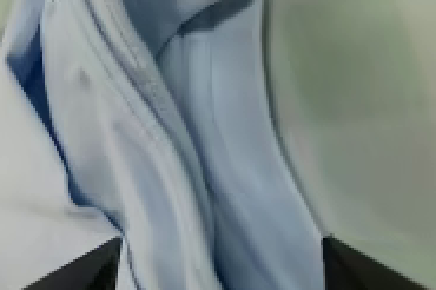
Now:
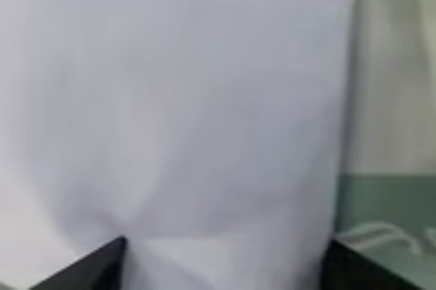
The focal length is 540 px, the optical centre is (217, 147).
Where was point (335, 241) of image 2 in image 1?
on the gripper
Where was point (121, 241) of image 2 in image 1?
on the gripper
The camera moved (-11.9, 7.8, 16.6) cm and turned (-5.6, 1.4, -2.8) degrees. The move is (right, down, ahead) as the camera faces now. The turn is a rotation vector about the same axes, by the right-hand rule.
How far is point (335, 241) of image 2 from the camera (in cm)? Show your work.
In image 1: it moves with the camera, so can't triangulate
Depth ≈ 18.1 cm
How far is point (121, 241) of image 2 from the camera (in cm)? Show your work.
In image 1: it moves with the camera, so can't triangulate
Depth ≈ 19.1 cm
